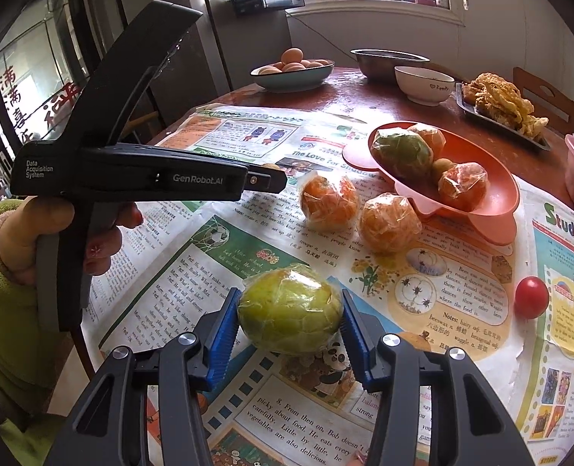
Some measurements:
camera proximity the surface at (172, 249) vs the surface at (141, 382): surface at (141, 382)
camera proximity the surface at (205, 174) vs the surface at (108, 152): surface at (108, 152)
the surface at (302, 367) distance from viewpoint (inches): 4.3
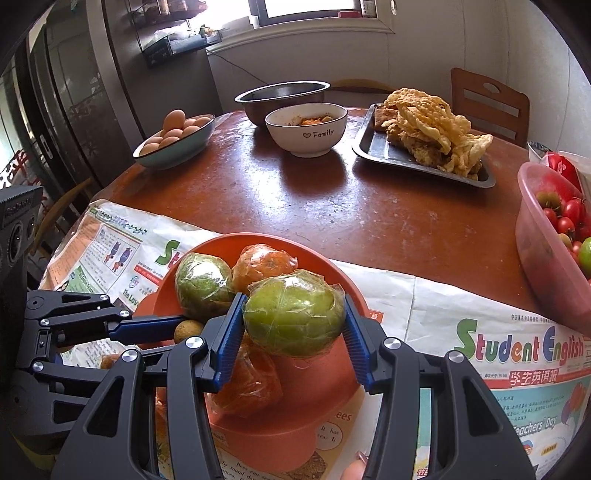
camera proximity the surface at (207, 140) vs the surface at (457, 294): surface at (457, 294)
camera proximity the surface at (135, 252) vs the surface at (360, 311): surface at (360, 311)
the surface at (304, 318) distance from viewpoint (inches): 3.6
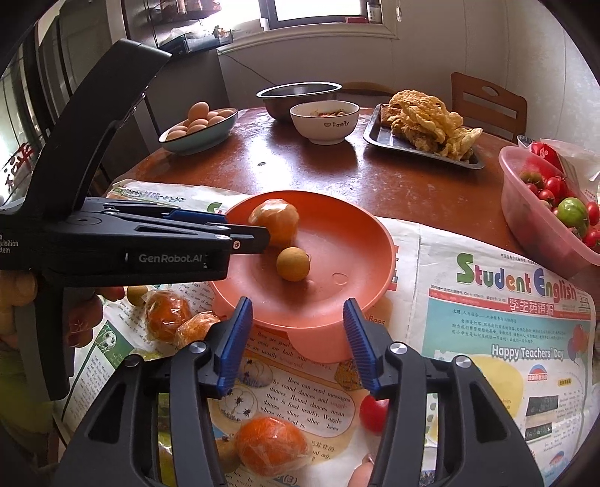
camera proximity the surface at (461, 264) vs the surface at (310, 60): surface at (461, 264)
camera proximity the surface at (173, 140) vs the surface at (281, 239): surface at (281, 239)
the surface at (462, 332) distance from viewpoint (inches): 5.2
